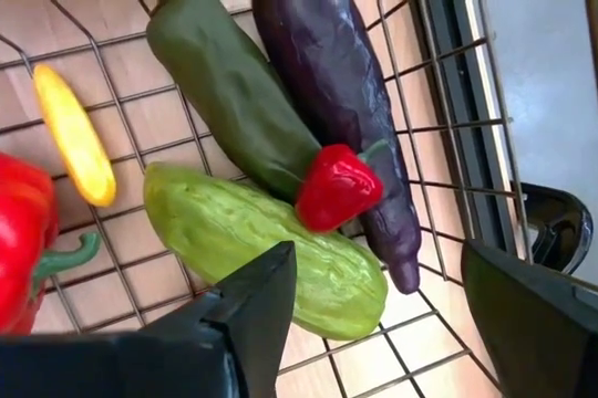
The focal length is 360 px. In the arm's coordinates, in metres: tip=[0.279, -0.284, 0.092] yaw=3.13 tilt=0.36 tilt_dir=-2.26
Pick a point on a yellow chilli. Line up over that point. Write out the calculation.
Yellow chilli: at (66, 119)
Going straight down, the gripper lands at: (337, 232)
Gap right in the picture: about -0.115 m
Gap up in the picture: about 0.050 m
Picture right, in the arm's axes = (cos(yaw), sin(yaw)) = (cos(3.13), sin(3.13)) = (-1.000, 0.012)
Picture up, in the arm's axes = (-sin(yaw), cos(yaw)) = (-0.012, -1.000)
Move = gap right * picture right + gap up * picture up = -0.115 * (-1.000, 0.012) + 0.050 * (-0.012, -1.000) = (0.114, -0.051) m
New position = tip + move = (0.279, -0.284) + (0.114, -0.051) = (0.393, -0.335) m
Length of the move = sqrt(0.114^2 + (-0.051)^2) = 0.125 m
Lined up before moving (within 0.02 m)? 0.125 >= 0.02, so no
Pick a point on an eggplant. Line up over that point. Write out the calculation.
Eggplant: at (312, 29)
Going straight down, the gripper lands at: (337, 232)
Gap right in the picture: about -0.011 m
Gap up in the picture: about 0.084 m
Picture right, in the arm's axes = (cos(yaw), sin(yaw)) = (cos(3.13), sin(3.13)) = (-1.000, 0.012)
Picture up, in the arm's axes = (-sin(yaw), cos(yaw)) = (-0.012, -1.000)
Move = gap right * picture right + gap up * picture up = -0.011 * (-1.000, 0.012) + 0.084 * (-0.012, -1.000) = (0.010, -0.084) m
New position = tip + move = (0.279, -0.284) + (0.010, -0.084) = (0.289, -0.368) m
Length of the move = sqrt(0.010^2 + (-0.084)^2) = 0.085 m
Lined up before moving (within 0.02 m)? 0.085 >= 0.02, so no
